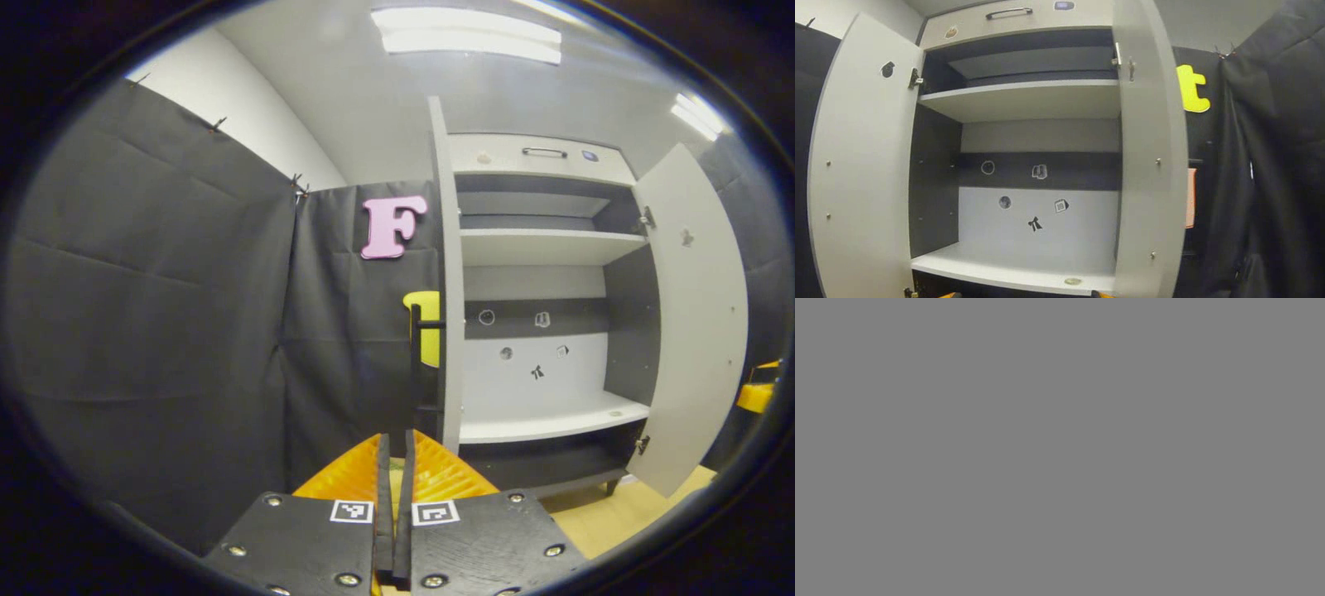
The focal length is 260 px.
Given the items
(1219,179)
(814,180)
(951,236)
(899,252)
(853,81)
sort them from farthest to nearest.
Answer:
(1219,179) → (951,236) → (899,252) → (853,81) → (814,180)

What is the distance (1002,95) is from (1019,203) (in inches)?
15.43

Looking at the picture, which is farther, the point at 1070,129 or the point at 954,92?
the point at 1070,129

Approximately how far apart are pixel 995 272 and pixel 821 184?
1.371ft

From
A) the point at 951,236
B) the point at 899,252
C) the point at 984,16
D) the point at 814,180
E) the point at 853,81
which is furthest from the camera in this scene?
the point at 951,236

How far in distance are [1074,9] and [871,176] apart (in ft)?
1.974

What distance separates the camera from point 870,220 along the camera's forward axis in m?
0.384

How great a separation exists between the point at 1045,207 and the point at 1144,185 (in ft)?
1.699

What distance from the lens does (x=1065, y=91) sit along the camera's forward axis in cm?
54.5

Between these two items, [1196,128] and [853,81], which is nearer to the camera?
[853,81]

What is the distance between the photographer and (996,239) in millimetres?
760

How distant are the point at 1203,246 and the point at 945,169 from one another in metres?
1.035

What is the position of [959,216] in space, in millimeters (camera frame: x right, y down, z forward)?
(-334, 252, 786)

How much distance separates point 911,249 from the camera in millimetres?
502

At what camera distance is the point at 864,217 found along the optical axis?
368mm

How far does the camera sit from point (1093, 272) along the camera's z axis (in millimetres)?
536

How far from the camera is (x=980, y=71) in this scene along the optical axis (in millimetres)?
773

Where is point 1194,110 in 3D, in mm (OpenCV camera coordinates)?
(592, -212, 1020)

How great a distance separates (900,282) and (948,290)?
23.1 cm

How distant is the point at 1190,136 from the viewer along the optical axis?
1002 millimetres

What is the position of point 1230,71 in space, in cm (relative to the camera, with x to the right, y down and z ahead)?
(79.8, -44.5, 96.1)

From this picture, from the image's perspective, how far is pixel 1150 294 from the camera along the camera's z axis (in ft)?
0.649

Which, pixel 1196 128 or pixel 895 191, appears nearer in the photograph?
pixel 895 191
